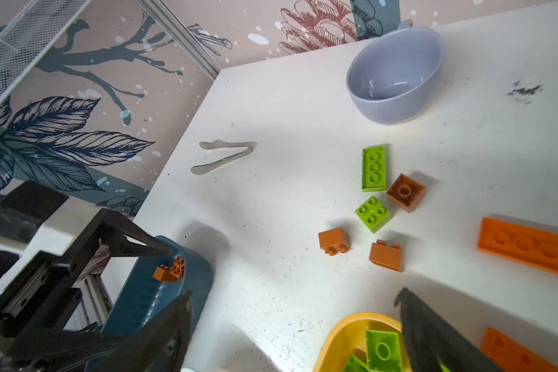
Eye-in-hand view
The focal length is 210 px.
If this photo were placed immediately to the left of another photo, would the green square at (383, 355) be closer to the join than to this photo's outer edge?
yes
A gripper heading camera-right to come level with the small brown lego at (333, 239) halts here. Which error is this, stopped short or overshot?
stopped short
